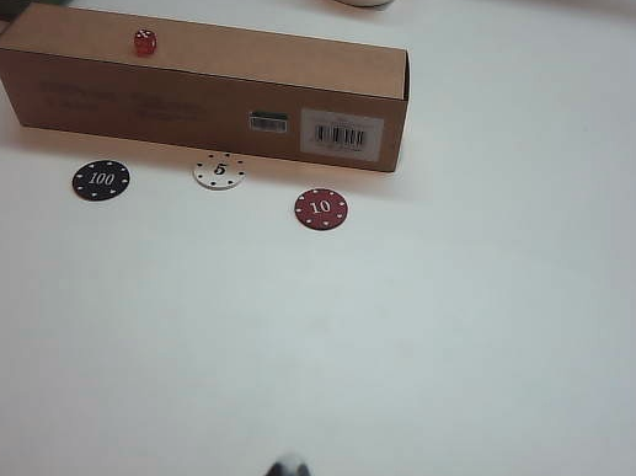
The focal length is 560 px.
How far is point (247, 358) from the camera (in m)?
0.33
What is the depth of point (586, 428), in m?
0.32
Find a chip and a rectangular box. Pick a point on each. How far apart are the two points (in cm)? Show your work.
Chip: at (219, 170), depth ≈ 42.0 cm
Rectangular box: at (187, 83), depth ≈ 39.2 cm
Gap in the image plane ≈ 5.9 cm
Depth gap = 42.0 - 39.2 = 2.8 cm
Total distance = √(gap in the image plane² + depth gap²) = √(5.9² + 2.8²) = 6.5 cm
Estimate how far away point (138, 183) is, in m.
0.41
